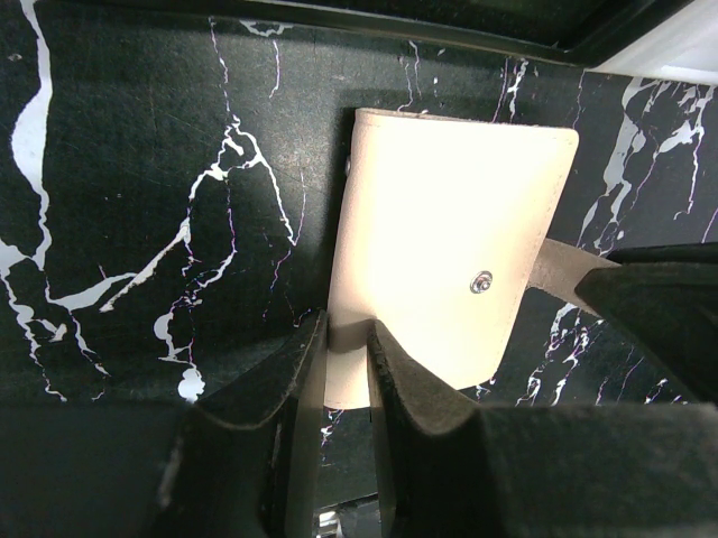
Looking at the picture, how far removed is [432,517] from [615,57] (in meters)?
0.111

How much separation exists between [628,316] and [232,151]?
137mm

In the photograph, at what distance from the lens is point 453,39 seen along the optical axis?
92 mm

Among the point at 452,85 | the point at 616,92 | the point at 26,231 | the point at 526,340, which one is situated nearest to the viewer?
the point at 26,231

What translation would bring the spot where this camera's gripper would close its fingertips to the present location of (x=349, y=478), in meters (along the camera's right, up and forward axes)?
(0.001, -0.080, 0.060)

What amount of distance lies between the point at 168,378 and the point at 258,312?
0.121ft

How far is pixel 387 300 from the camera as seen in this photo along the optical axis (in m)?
0.142

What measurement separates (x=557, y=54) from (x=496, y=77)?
3.7 cm

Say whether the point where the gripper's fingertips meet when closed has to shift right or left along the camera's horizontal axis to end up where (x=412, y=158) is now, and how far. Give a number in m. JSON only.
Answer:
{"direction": "right", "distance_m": 0.019}

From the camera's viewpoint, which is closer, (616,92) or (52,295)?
(52,295)

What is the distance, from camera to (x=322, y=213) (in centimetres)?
13.6

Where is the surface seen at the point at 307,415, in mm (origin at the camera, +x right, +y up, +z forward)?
(-9, -30, 91)

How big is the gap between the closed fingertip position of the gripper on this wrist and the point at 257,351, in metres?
0.032

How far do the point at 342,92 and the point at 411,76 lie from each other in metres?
0.021

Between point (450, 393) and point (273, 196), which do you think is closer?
point (450, 393)

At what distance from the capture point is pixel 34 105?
0.315 ft

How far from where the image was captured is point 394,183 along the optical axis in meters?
0.123

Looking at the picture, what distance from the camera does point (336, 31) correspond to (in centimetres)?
11.2

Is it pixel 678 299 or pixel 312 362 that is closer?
pixel 312 362

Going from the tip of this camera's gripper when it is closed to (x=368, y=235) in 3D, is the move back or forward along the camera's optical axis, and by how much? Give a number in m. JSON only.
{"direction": "back", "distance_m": 0.021}

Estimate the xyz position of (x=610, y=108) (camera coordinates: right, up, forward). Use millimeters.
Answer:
(95, 60, 159)

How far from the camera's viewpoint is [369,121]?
11.5 centimetres

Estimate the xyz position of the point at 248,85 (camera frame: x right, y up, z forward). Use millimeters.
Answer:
(-26, 47, 110)

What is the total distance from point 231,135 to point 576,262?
0.404 ft

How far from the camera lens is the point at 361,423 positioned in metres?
0.193

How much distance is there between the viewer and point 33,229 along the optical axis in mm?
108

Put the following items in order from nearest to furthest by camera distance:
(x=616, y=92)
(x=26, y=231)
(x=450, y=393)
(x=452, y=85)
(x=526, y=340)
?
(x=450, y=393), (x=26, y=231), (x=452, y=85), (x=616, y=92), (x=526, y=340)
